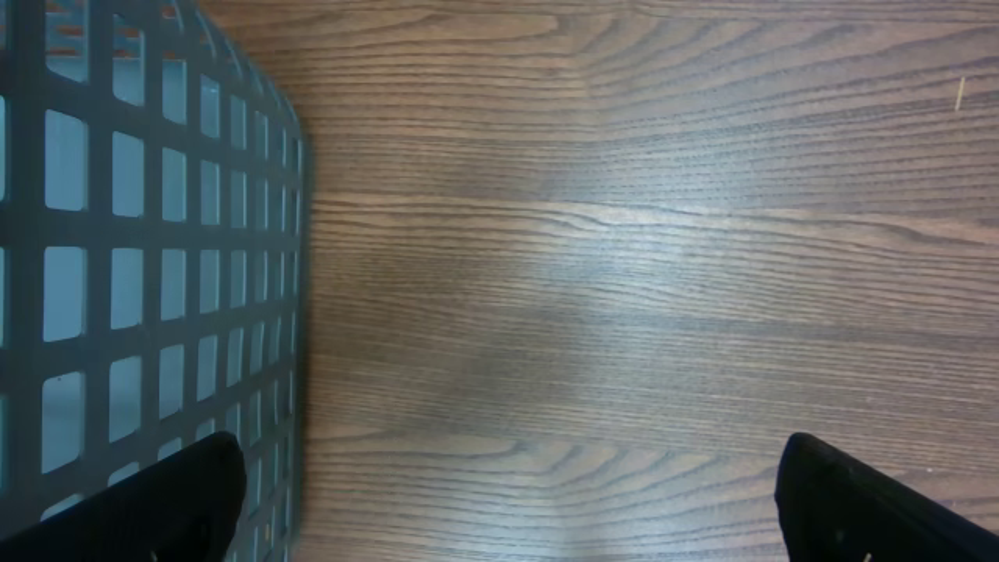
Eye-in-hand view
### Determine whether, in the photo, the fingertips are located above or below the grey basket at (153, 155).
Below.

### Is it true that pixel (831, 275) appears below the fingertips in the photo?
No.

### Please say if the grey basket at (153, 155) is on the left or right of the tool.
Left.

